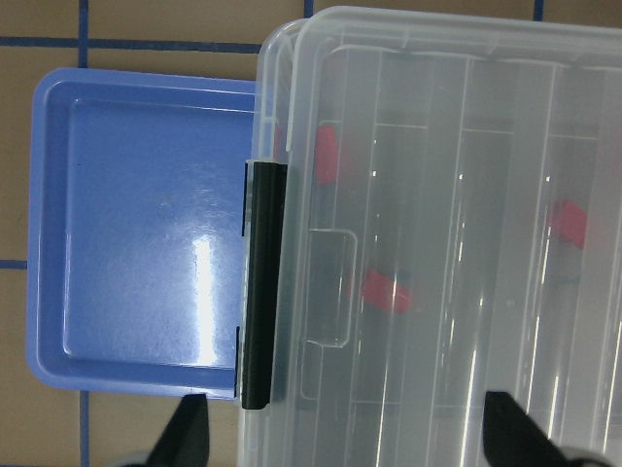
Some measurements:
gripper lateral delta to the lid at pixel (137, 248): 0.205 m to the left
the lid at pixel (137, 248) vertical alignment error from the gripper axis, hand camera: 0.008 m up
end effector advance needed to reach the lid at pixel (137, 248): 0.333 m
